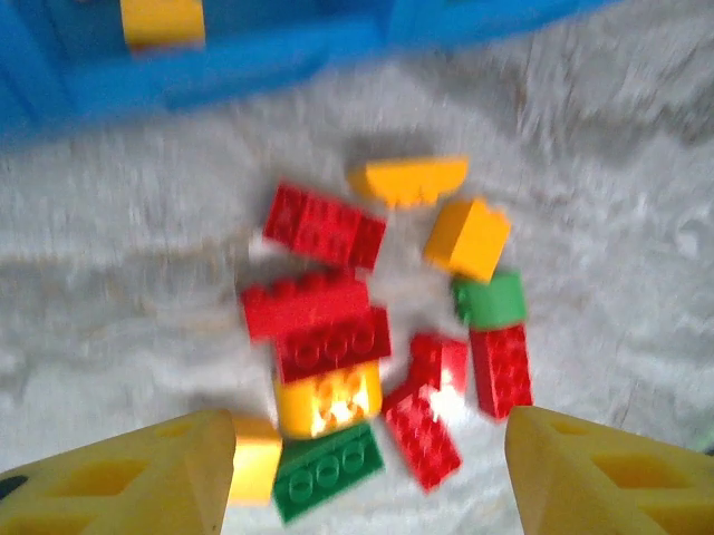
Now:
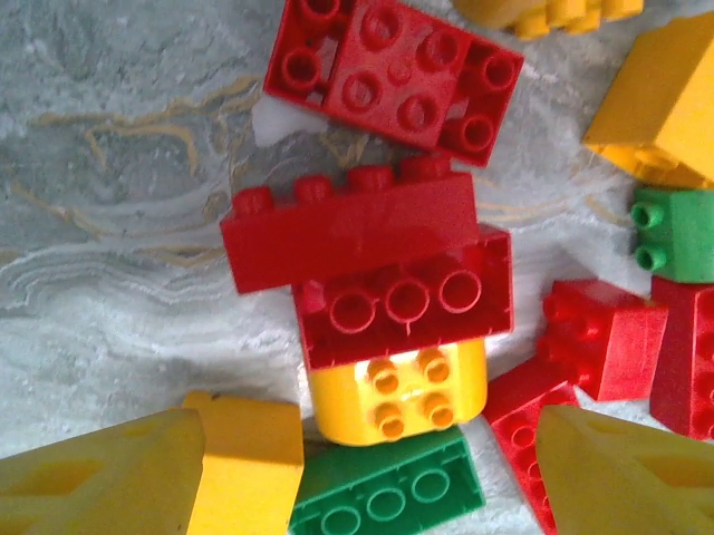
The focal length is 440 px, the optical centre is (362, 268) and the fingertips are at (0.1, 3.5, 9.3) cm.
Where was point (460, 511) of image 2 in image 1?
[371, 477]
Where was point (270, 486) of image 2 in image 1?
[262, 461]
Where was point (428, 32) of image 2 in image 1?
[342, 212]
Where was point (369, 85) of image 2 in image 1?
[315, 236]
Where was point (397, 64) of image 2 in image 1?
[328, 226]
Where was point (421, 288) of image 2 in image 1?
[342, 340]
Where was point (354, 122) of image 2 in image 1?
[307, 254]
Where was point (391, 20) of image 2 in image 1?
[324, 206]
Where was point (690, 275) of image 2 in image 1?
[481, 324]
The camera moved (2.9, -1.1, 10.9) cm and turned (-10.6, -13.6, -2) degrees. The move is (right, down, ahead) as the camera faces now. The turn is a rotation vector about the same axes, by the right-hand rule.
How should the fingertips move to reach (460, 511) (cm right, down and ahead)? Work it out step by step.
Same point in image 1: (371, 477)
Lens distortion: small
Without the rotation = (371, 477) rotated by (10.6, 13.6, 2) degrees = (468, 391)
Disparity in y = 391 - 511 = -120 px
Pixels from centre = 391 - 268 = 123 px
Depth = (focal length * move down - pixels from centre * move ahead) / disparity = (440 * (-1.1) - 123 * 10.9) / (-120) = (-484 - 1340.7) / (-120) = -1824.7 / (-120) = 15.2 cm
Right of the camera = (x - centre x) * depth / focal length = (460 - 362) * 15.2 / 440 = 3.4 cm
Down from the camera = (y - centre y) * depth / focal length = (511 - 268) * 15.2 / 440 = 8.4 cm
Offset = (right, down, depth) - fingertips = (3.4, 8.4, 15.2) - (0.1, 3.5, 9.3) = (3.3, 4.9, 5.9) cm
Between the fingers? no
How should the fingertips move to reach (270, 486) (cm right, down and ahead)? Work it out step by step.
Same point in image 1: (262, 461)
Lens distortion: small
Without the rotation = (262, 461) rotated by (10.6, 13.6, 2) degrees = (366, 365)
Disparity in y = 365 - 486 = -121 px
Pixels from centre = 365 - 268 = 97 px
Depth = (focal length * move down - pixels from centre * move ahead) / disparity = (440 * (-1.1) - 97 * 10.9) / (-121) = (-484 - 1057.3) / (-121) = -1541.3 / (-121) = 12.7 cm
Right of the camera = (x - centre x) * depth / focal length = (270 - 362) * 12.7 / 440 = -2.7 cm
Down from the camera = (y - centre y) * depth / focal length = (486 - 268) * 12.7 / 440 = 6.3 cm
Offset = (right, down, depth) - fingertips = (-2.7, 6.3, 12.7) - (0.1, 3.5, 9.3) = (-2.8, 2.8, 3.4) cm
Between the fingers? no
